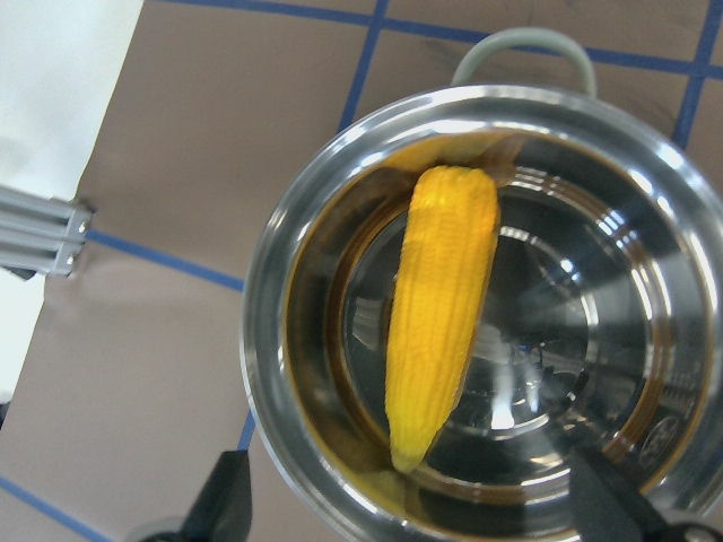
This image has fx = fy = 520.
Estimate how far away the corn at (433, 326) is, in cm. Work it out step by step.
True span: about 17.1 cm
Opposite edges: (407, 471), (463, 167)
Span in the image = sqrt((463 - 407)^2 + (471 - 167)^2) = 309 px
Distance from the camera = focal length * true span / span in the image = 520 * 17.1 / 309 = 28.8 cm
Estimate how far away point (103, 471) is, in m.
0.43
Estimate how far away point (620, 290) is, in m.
0.30
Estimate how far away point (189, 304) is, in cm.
42.8
